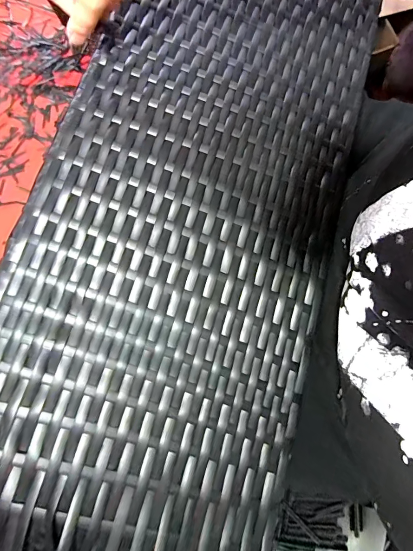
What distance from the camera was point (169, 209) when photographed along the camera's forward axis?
0.332 metres

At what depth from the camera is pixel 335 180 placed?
1.158 ft

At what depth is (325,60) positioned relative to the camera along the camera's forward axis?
357mm

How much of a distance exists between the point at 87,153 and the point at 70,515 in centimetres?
29.5

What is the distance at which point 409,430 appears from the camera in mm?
208

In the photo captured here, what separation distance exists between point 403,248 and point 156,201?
8.49 inches

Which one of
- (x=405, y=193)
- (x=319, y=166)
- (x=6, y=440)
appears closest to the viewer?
(x=405, y=193)

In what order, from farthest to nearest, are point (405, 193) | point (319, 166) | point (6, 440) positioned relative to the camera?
point (319, 166)
point (6, 440)
point (405, 193)

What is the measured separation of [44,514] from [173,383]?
0.128m

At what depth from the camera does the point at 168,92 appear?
0.334 m

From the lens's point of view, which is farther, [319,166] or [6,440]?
[319,166]

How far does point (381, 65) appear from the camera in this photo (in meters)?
0.910

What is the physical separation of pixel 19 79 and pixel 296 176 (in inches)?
42.59

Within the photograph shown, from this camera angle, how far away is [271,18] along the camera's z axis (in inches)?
13.77

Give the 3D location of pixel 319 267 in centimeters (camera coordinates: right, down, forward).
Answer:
(11.7, -1.2, 35.0)

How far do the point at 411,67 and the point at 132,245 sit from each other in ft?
3.196

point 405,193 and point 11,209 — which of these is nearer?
point 405,193

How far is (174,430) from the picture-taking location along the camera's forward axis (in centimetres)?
33.9

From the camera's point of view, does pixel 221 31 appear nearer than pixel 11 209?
Yes

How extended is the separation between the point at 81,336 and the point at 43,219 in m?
0.107

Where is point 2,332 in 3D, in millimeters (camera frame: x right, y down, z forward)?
(-164, 40, 314)

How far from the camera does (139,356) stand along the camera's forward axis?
0.330 meters

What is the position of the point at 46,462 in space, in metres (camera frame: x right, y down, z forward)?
(-0.121, 0.137, 0.314)
